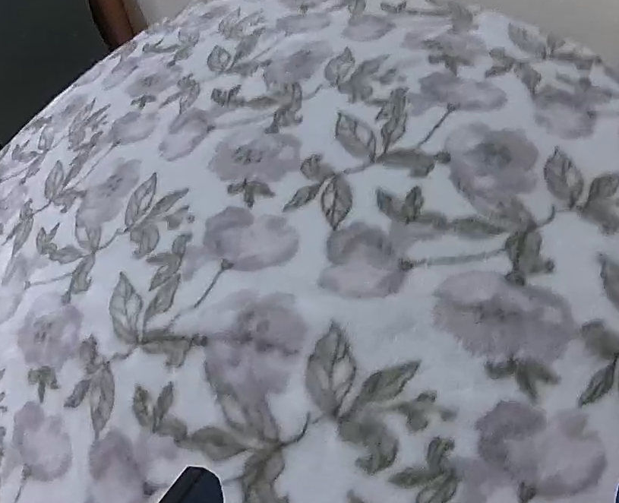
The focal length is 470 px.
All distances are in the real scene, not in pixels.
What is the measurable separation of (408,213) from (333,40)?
0.234 metres

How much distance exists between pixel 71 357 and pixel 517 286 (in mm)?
284

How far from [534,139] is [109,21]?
1.410m

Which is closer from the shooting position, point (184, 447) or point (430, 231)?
point (184, 447)

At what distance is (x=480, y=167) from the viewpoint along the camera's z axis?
0.940 feet

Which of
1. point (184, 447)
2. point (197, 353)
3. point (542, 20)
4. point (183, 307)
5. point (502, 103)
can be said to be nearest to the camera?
point (184, 447)

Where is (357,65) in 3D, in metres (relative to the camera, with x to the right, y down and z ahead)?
(0.034, -0.163, 0.384)

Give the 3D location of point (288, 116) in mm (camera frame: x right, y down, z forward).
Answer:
(-19, -107, 360)

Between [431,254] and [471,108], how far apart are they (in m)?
0.137

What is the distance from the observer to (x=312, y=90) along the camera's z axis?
37.5 centimetres

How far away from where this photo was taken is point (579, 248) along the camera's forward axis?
237 millimetres

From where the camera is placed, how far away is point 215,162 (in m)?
0.348

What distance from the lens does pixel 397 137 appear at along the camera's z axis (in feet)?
1.045

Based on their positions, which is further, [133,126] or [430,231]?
[133,126]

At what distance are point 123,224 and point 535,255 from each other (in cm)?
28.7

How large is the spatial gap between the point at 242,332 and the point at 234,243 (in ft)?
0.212

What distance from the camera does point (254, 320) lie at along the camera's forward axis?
259 millimetres

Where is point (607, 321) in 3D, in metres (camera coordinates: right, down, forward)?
(0.155, 0.033, 0.207)

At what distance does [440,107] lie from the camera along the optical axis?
0.330m

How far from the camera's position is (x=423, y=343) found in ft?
0.745

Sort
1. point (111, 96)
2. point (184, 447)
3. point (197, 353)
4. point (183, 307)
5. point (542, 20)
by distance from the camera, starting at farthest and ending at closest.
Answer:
point (111, 96)
point (542, 20)
point (183, 307)
point (197, 353)
point (184, 447)

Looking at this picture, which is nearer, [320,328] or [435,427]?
[435,427]

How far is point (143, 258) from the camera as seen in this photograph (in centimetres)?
31.1
